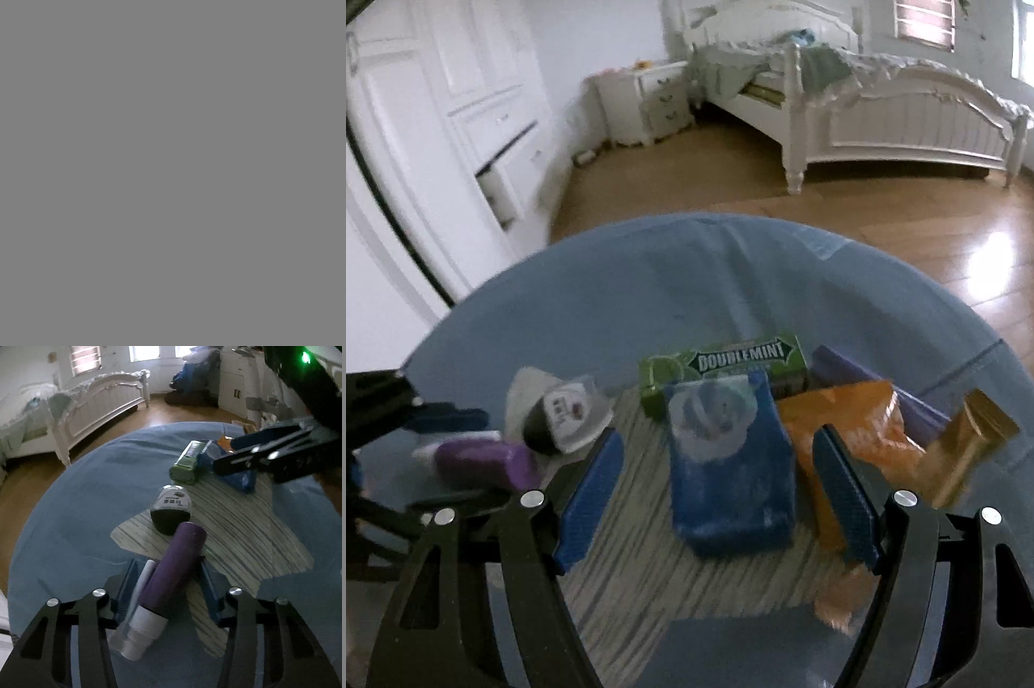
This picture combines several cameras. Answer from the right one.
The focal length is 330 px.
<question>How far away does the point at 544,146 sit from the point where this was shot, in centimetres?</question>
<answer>121.0 cm</answer>
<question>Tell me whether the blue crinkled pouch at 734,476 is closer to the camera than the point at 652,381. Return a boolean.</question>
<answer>true</answer>
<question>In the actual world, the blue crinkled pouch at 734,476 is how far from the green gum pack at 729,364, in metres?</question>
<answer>0.056 m</answer>
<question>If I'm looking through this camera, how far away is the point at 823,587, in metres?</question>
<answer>0.098 m</answer>
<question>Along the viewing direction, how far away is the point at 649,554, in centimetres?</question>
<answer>12.2 cm</answer>
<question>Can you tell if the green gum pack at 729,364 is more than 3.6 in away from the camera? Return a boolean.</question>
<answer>true</answer>
